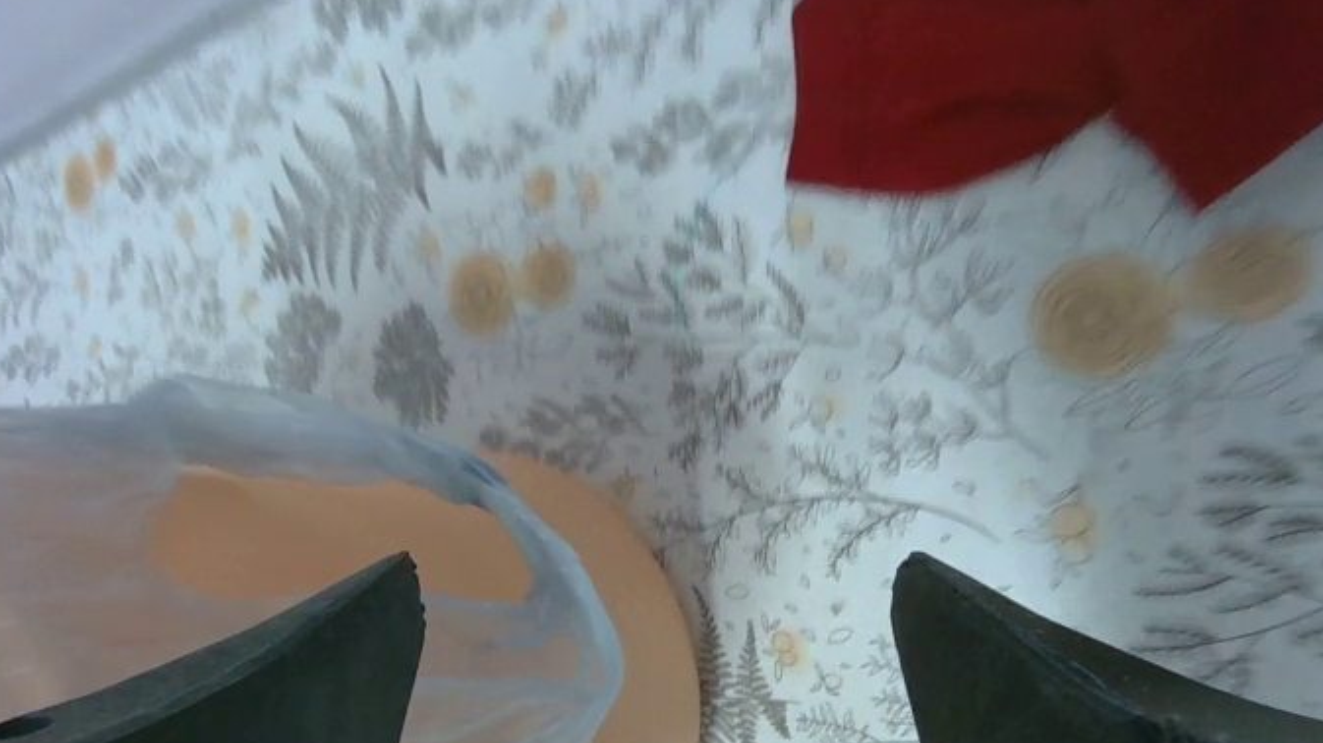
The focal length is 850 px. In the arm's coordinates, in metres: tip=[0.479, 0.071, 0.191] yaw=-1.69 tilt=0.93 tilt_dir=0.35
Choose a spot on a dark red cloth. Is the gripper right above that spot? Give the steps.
Dark red cloth: pixel (956, 75)
Spot straight below the gripper: (924, 485)
Error right in the image: about 0.016 m
Error up in the image: about 0.129 m
Image right, in the arm's axes = (cos(yaw), sin(yaw)) = (cos(-1.69), sin(-1.69)) = (-0.119, -0.993)
Image up, in the arm's axes = (-sin(yaw), cos(yaw)) = (0.993, -0.119)
Move = error right * image right + error up * image up = 0.016 * (-0.119, -0.993) + 0.129 * (0.993, -0.119) = (0.126, -0.031) m
Goal = tip + move = (0.479, 0.071) + (0.126, -0.031) = (0.605, 0.040) m
Distance to move = sqrt(0.126^2 + (-0.031)^2) = 0.130 m
Lined up (within 0.02 m)? 0.130 >= 0.02, so no
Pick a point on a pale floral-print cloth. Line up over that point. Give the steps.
Pale floral-print cloth: pixel (435, 211)
Spot straight below the gripper: (924, 485)
Error right in the image: about -0.233 m
Error up in the image: about 0.123 m
Image right, in the arm's axes = (cos(yaw), sin(yaw)) = (cos(-1.69), sin(-1.69)) = (-0.119, -0.993)
Image up, in the arm's axes = (-sin(yaw), cos(yaw)) = (0.993, -0.119)
Move = error right * image right + error up * image up = -0.233 * (-0.119, -0.993) + 0.123 * (0.993, -0.119) = (0.150, 0.217) m
Goal = tip + move = (0.479, 0.071) + (0.150, 0.217) = (0.629, 0.288) m
Distance to move = sqrt(0.150^2 + 0.217^2) = 0.264 m
Already lined up (within 0.02 m)? 0.264 >= 0.02, so no
